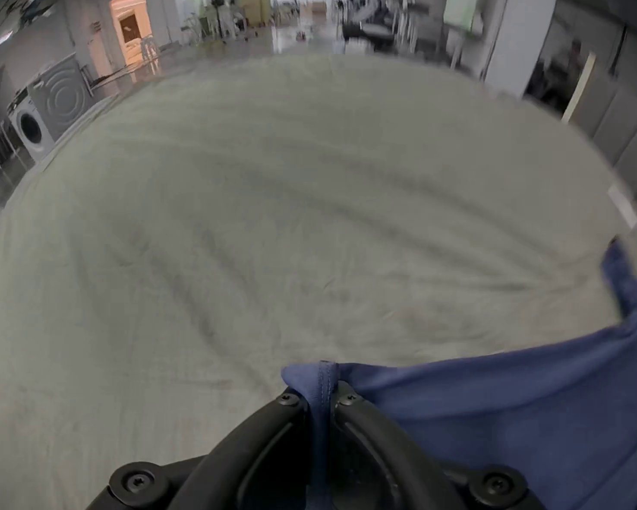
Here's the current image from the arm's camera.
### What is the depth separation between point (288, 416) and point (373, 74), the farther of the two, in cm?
45.1

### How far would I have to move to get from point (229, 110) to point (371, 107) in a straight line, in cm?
23.7

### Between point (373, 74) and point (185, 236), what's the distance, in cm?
61.8

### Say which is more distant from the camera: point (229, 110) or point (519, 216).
point (229, 110)

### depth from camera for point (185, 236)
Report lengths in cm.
19.7

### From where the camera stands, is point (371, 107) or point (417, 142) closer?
point (417, 142)

